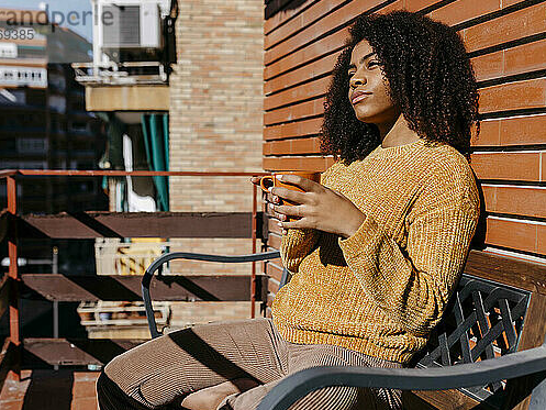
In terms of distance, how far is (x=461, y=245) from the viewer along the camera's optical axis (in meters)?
1.52

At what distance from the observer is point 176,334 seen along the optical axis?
1.90 metres

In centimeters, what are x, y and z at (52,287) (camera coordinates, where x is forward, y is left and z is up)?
(357, 120, -45)

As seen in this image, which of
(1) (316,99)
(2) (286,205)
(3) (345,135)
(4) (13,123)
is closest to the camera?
(2) (286,205)

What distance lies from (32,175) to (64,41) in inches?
2296

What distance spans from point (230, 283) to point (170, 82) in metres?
6.24

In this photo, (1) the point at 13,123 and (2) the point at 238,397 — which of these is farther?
(1) the point at 13,123

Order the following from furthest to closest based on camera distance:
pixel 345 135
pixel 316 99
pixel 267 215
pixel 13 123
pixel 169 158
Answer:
pixel 13 123, pixel 169 158, pixel 267 215, pixel 316 99, pixel 345 135

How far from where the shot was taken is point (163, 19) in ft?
33.5

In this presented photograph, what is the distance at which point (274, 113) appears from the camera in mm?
3961

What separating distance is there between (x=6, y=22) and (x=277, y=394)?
1713cm

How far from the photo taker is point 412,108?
175 centimetres

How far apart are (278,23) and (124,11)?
7.10 m

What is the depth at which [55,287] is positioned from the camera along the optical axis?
356cm

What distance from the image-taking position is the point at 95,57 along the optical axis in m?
11.0

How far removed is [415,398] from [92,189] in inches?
2626

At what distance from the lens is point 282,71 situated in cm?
380

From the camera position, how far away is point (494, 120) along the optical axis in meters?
1.72

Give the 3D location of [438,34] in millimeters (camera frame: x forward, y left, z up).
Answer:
(1839, -472, 484)

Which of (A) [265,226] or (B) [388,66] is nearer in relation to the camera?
(B) [388,66]

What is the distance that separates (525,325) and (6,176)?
250 centimetres

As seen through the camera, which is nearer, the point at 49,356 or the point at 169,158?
the point at 49,356

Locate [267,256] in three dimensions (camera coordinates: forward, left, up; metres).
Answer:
(2.49, 0.02, -0.20)
